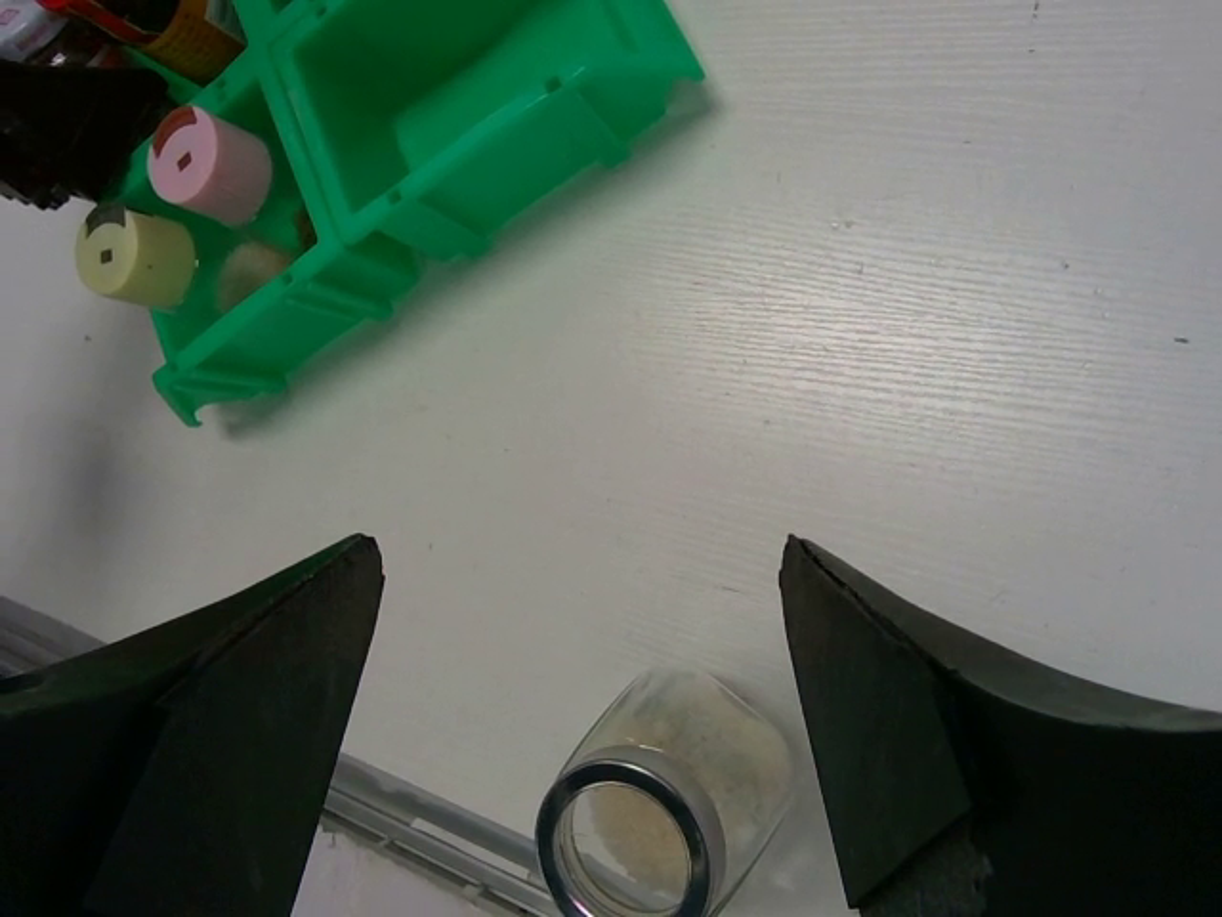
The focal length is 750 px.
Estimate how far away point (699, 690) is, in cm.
35.6
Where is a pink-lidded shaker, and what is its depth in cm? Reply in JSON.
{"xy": [210, 163], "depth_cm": 34.1}
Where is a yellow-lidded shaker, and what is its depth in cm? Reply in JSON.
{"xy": [134, 258], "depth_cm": 36.0}
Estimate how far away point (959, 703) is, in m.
0.074
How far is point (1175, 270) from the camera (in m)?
0.292
